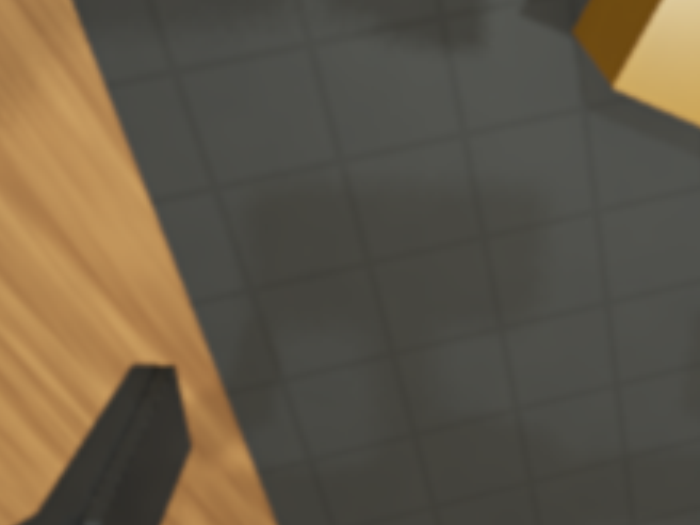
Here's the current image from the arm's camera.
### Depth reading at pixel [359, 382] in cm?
28.4

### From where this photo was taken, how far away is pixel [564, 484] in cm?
31.2

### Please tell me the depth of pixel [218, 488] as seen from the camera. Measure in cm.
30.7

